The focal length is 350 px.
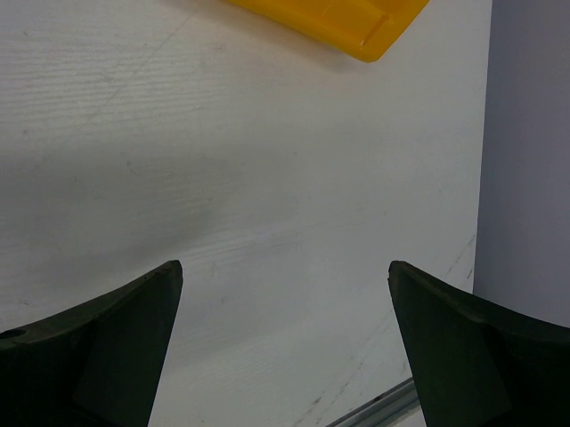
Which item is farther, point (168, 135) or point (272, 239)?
point (272, 239)

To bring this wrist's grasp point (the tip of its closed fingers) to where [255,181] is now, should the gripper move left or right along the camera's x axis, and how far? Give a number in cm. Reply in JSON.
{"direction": "left", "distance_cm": 2.0}

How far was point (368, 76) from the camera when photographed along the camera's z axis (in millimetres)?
228

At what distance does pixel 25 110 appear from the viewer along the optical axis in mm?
148

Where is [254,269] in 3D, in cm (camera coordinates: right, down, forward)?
(-2.4, 3.1, 21.8)

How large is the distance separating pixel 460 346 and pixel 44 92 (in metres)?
0.185

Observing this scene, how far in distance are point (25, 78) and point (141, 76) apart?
4.6 cm

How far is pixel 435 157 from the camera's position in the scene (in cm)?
27.3

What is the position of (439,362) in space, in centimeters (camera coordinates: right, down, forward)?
(4.3, 4.2, 10.1)

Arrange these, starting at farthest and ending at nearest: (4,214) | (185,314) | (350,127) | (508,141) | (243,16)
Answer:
(508,141), (350,127), (185,314), (243,16), (4,214)

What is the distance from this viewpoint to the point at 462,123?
27.9 cm

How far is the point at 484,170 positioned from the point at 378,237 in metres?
0.201

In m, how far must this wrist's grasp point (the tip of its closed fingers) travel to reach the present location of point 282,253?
0.077

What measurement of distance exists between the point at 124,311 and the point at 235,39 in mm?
149

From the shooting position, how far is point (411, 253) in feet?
0.932

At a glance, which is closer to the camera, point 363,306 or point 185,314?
point 185,314

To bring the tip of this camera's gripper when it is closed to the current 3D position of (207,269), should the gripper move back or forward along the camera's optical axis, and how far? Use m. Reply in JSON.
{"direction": "forward", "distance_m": 0.055}

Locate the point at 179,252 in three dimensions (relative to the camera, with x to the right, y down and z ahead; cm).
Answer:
(-6.2, 1.8, 19.4)

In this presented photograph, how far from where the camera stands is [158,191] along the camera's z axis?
181mm

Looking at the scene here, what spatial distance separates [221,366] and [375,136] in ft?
0.602

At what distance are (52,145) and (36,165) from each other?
1.1 cm

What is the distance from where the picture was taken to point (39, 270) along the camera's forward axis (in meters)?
0.164

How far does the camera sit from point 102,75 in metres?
0.159

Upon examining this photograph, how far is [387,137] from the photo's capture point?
24.6cm

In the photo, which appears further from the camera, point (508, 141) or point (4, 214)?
point (508, 141)

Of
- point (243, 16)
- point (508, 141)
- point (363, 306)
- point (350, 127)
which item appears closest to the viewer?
point (243, 16)

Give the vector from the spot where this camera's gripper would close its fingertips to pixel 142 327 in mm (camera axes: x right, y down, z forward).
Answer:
(-45, 16, -43)
